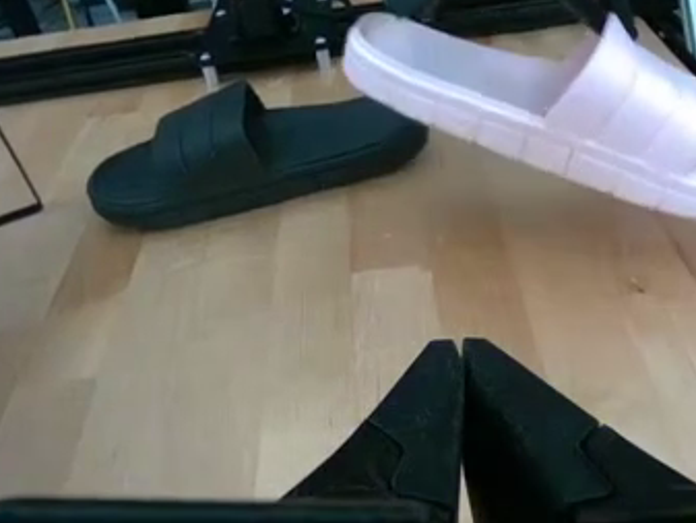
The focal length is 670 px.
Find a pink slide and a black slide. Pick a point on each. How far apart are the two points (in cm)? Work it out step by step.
Pink slide: at (604, 116), depth ≈ 30.9 cm
Black slide: at (238, 156), depth ≈ 43.3 cm
Gap across the image ≈ 19.6 cm
Depth gap = 43.3 − 30.9 = 12.4 cm
Straight-line distance = √(gap across the image² + depth gap²) = √(19.6² + 12.4²) = 23.2 cm
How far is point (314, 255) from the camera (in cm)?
41.9
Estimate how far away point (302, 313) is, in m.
0.382
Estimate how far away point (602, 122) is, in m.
0.311
